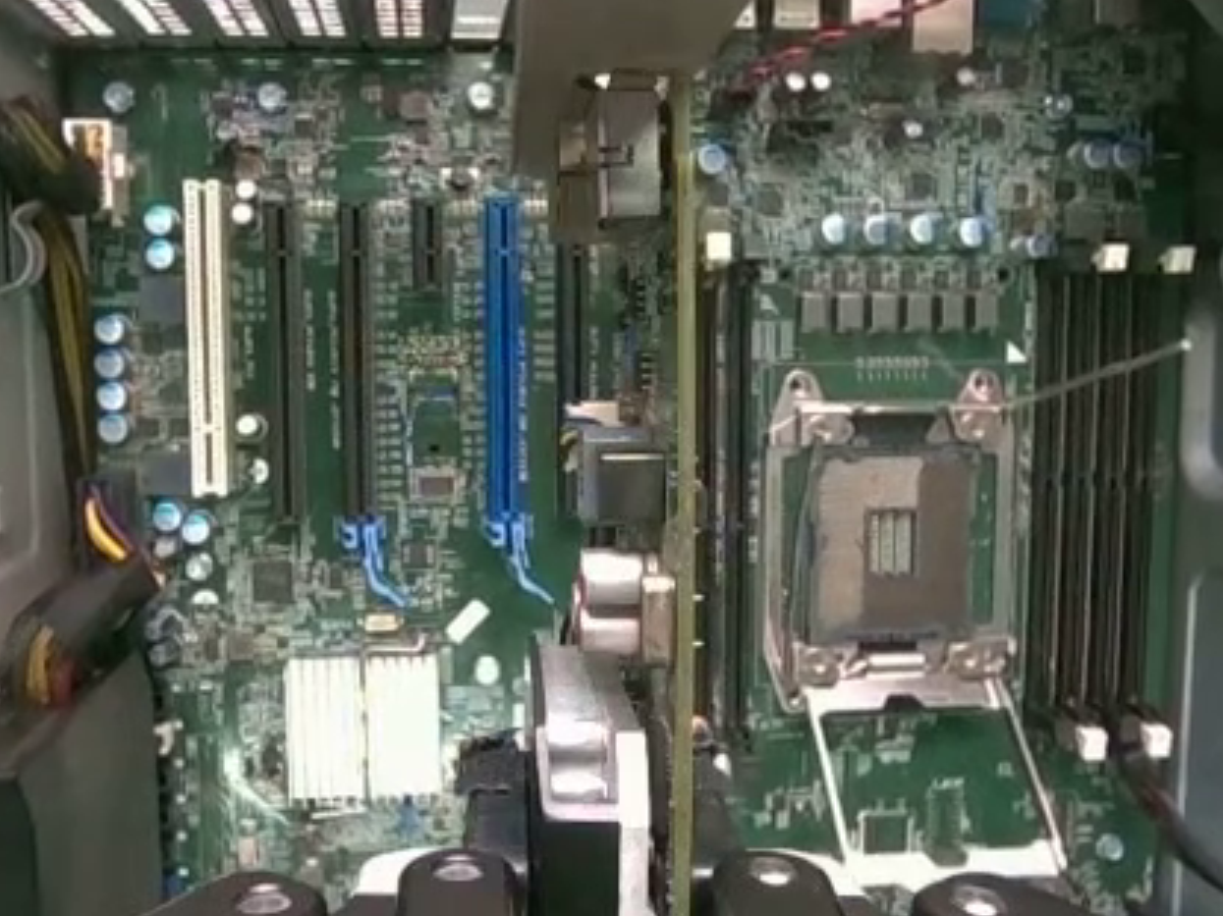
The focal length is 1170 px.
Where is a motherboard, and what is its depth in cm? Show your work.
Pixel: (390, 399)
Edges: (114, 472), (1172, 444)
Apparent size = sqrt((1172 - 114)^2 + (472 - 444)^2) = 1058 px
Physical size: about 31.3 cm
Depth = focal length * physical size / apparent size = 1170 * 31.3 / 1058 = 34.6 cm
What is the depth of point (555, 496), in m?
0.33
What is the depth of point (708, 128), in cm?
33.2
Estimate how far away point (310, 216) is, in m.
0.33
